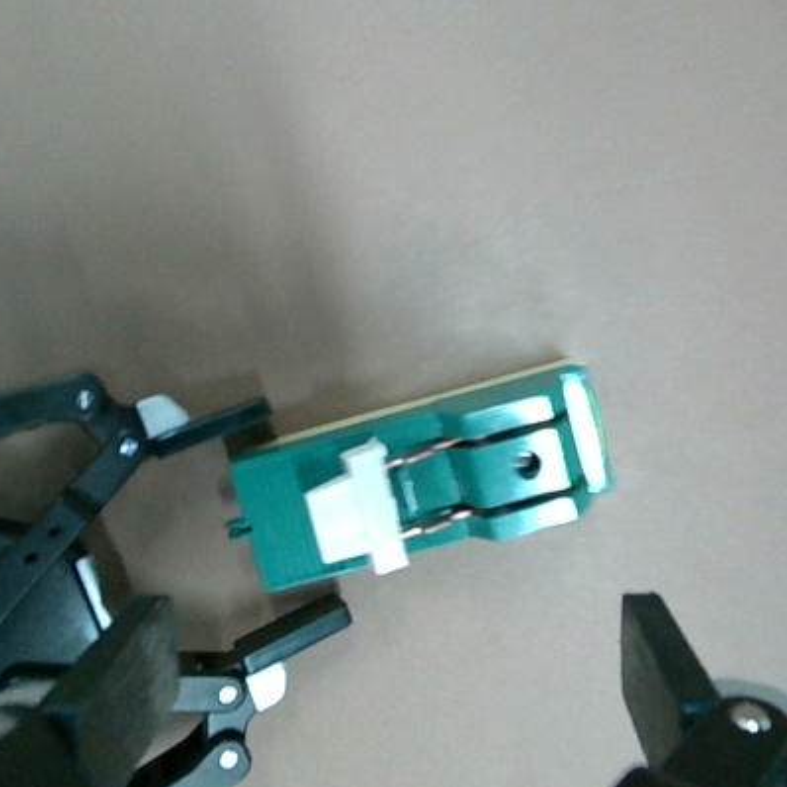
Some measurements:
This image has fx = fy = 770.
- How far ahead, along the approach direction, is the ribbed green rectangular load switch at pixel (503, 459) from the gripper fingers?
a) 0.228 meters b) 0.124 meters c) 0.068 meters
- c
